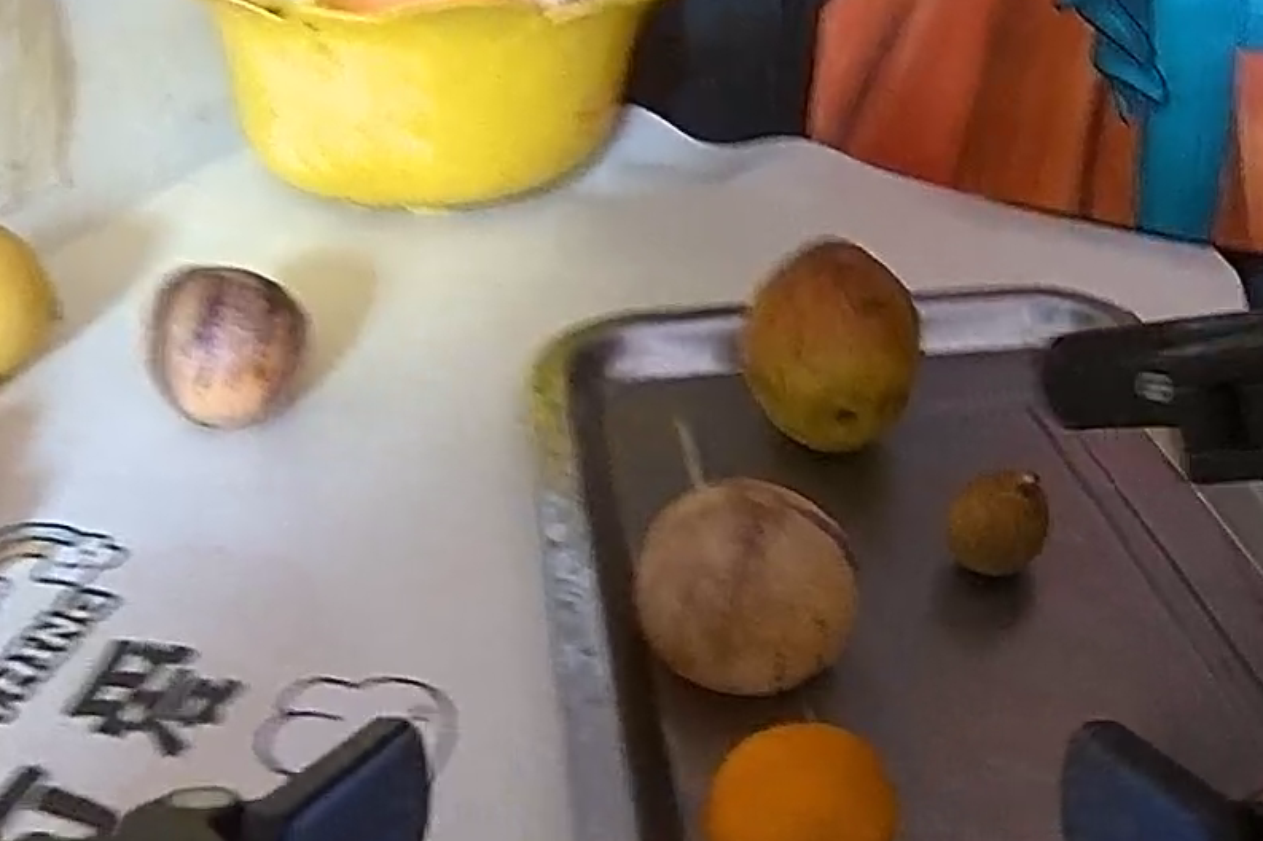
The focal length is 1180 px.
Say the depth of the yellow bowl at (445,104). (Unit: centimetres)
42 centimetres

Depth to the round tan fruit at (746,585), please. (Unit: centimetres)
24 centimetres

To grasp the round tan fruit at (746,585), what opening width is needed in centimetres?
5 centimetres

The yellow bowl at (445,104) and the round tan fruit at (746,585): distance in centimetres?
27 centimetres

